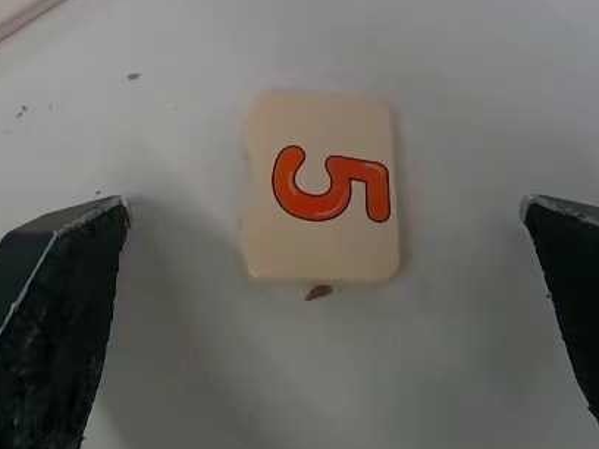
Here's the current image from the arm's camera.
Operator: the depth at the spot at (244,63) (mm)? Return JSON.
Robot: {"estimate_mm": 116}
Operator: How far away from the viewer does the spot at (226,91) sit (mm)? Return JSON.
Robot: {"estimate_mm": 114}
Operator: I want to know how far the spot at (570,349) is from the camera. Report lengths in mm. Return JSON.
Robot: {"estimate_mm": 90}
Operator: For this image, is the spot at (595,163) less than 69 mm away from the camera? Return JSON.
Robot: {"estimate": false}
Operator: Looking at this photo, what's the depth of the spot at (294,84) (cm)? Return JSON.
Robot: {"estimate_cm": 11.5}
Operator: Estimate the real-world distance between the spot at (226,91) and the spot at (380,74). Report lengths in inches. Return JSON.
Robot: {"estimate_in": 1.3}
